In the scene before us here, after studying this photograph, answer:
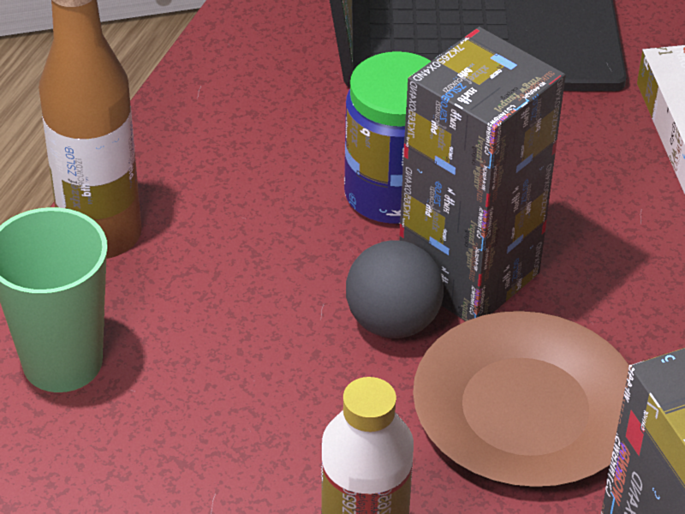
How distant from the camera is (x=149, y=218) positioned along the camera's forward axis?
4.359 feet

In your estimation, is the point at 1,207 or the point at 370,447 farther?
the point at 1,207

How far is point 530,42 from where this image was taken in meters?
1.460

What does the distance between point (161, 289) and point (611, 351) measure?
1.038 feet

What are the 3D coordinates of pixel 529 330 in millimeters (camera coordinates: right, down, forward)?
(128, 50, 1240)

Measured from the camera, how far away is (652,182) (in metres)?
1.363

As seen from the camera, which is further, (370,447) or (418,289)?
(418,289)

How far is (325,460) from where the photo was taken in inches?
41.66

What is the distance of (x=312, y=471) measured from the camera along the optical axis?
1167 millimetres

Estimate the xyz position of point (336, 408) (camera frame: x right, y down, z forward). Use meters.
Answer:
(-0.004, 0.100, 1.204)

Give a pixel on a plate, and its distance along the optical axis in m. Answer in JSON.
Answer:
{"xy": [522, 397], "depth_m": 1.208}

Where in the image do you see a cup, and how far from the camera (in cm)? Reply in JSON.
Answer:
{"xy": [60, 315], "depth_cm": 114.6}

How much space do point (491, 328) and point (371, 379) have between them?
215 mm

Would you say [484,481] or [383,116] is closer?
[484,481]

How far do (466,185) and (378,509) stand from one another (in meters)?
0.231

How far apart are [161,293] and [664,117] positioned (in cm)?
40.9

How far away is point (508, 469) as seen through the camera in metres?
1.155

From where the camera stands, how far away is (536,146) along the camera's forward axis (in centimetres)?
118.5

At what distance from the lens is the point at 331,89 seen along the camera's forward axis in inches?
56.44
